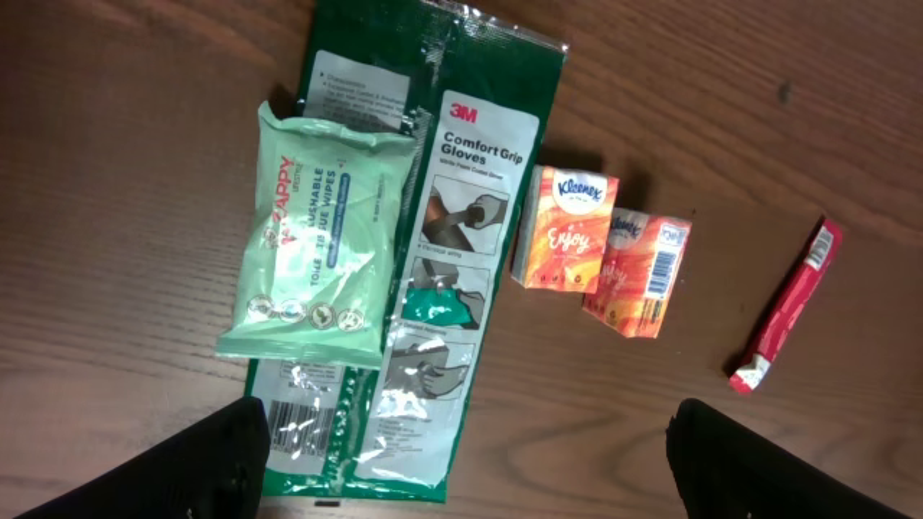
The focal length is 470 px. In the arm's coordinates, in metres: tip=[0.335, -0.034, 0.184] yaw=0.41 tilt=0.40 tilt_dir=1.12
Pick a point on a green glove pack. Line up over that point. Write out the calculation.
Green glove pack: pixel (437, 74)
Spot straight below the gripper: (370, 265)
Error right in the picture: about 0.041 m
Error up in the picture: about 0.101 m
Picture right, in the arm's axes = (cos(yaw), sin(yaw)) = (cos(0.41), sin(0.41)) = (0.917, 0.399)
Picture up, in the arm's axes = (-sin(yaw), cos(yaw)) = (-0.399, 0.917)
Move = error right * picture right + error up * picture up = 0.041 * (0.917, 0.399) + 0.101 * (-0.399, 0.917) = (-0.003, 0.109) m
New position = tip + move = (0.335, -0.034) + (-0.003, 0.109) = (0.332, 0.075) m
Distance to move = sqrt((-0.003)^2 + 0.109^2) = 0.109 m
Lined up already (within 0.02 m)? 0.109 >= 0.02, so no
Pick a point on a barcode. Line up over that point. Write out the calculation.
Barcode: pixel (299, 423)
Spot straight below the gripper: (370, 265)
Error right in the picture: about -0.042 m
Error up in the picture: about -0.097 m
Picture right, in the arm's axes = (cos(yaw), sin(yaw)) = (cos(0.41), sin(0.41)) = (0.917, 0.399)
Picture up, in the arm's axes = (-sin(yaw), cos(yaw)) = (-0.399, 0.917)
Move = error right * picture right + error up * picture up = -0.042 * (0.917, 0.399) + (-0.097) * (-0.399, 0.917) = (0.000, -0.106) m
New position = tip + move = (0.335, -0.034) + (0.000, -0.106) = (0.335, -0.140) m
Distance to move = sqrt(0.000^2 + (-0.106)^2) = 0.106 m
Lined up already (within 0.02 m)? 0.106 >= 0.02, so no
